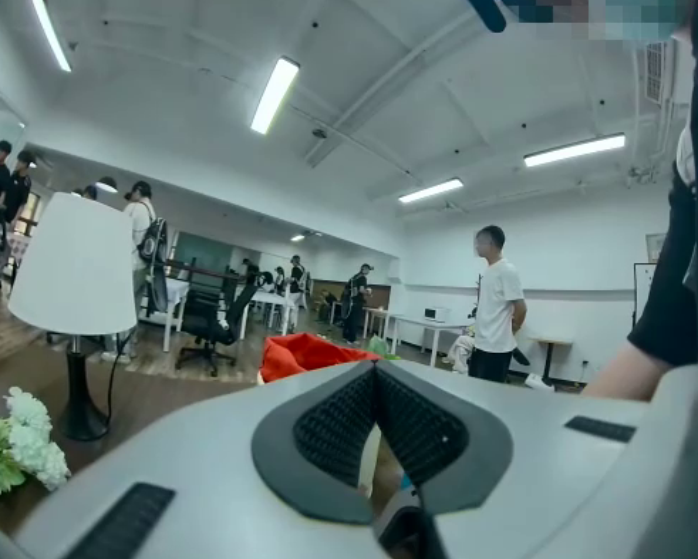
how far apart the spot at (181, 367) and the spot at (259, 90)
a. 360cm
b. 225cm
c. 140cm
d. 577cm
a.
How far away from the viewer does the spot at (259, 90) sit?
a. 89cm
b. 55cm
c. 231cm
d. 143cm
c.
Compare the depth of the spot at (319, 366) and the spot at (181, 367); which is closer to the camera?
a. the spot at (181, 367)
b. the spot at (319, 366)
b.
